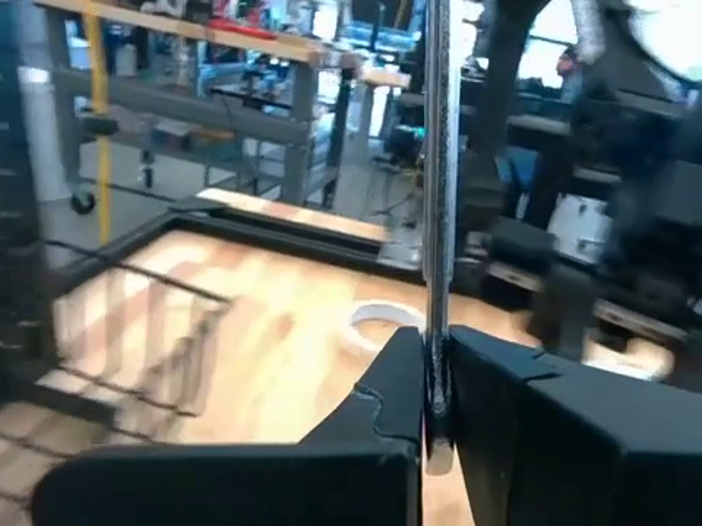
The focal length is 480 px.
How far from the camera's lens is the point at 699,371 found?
0.216 metres

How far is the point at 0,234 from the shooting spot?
300 millimetres

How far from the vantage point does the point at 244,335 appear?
1.568 ft

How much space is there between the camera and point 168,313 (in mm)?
492

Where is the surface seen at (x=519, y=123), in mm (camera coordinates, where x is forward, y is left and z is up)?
(1024, -377, 312)

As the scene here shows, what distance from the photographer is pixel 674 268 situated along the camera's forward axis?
9.26 inches

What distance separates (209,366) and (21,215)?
0.187m

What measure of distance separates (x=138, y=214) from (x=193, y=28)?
3.744 ft

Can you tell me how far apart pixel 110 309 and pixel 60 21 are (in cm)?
240.3

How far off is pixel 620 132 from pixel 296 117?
1.885m

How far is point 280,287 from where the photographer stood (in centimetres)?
57.0

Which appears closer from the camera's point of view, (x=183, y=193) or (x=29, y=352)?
(x=29, y=352)

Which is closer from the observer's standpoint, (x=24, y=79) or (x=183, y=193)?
(x=24, y=79)

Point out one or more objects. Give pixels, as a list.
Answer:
- silver wrench (438, 174)

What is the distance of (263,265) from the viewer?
0.613 metres

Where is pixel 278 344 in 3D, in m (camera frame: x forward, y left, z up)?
(0.470, 0.069, -0.079)

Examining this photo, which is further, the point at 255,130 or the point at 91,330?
the point at 255,130

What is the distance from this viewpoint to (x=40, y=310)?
1.116 feet
